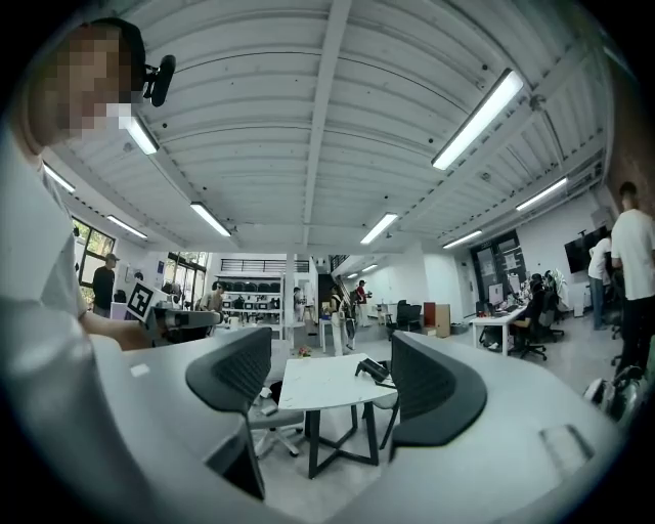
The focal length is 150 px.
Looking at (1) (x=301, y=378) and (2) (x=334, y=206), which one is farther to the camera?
(2) (x=334, y=206)

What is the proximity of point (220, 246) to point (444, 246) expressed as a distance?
21.169 feet

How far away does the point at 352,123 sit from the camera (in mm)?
1277

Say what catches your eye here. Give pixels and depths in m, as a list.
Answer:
- telephone (373,368): 0.816 m

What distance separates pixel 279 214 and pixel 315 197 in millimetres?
903

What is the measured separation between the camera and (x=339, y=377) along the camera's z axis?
0.877 metres

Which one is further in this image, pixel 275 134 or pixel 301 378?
pixel 275 134

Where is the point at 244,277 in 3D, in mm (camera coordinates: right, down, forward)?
(-2161, 575, 3713)

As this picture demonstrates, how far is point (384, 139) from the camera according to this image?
4.723ft

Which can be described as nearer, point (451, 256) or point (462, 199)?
point (462, 199)

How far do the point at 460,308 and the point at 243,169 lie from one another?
6.300 m

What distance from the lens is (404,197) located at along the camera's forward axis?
2.433 m

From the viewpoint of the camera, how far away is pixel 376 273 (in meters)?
5.409

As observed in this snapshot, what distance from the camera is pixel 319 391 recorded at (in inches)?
27.84

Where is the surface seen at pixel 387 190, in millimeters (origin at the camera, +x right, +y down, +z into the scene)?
(981, -1059, 2313)

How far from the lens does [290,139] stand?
4.737 feet

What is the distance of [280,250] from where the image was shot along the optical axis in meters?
4.406

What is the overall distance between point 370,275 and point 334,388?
4.889 meters
